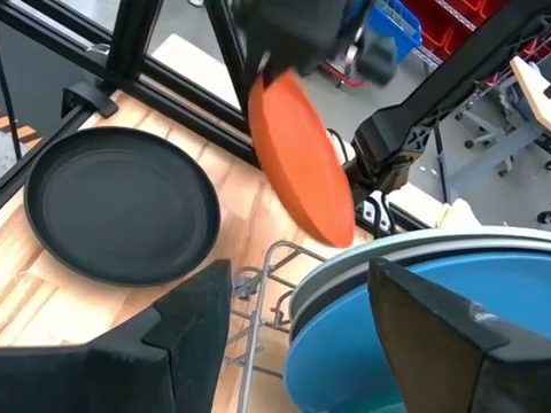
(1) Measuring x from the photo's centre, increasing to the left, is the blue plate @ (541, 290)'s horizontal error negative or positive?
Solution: Negative
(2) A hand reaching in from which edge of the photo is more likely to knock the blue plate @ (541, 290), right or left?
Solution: Right
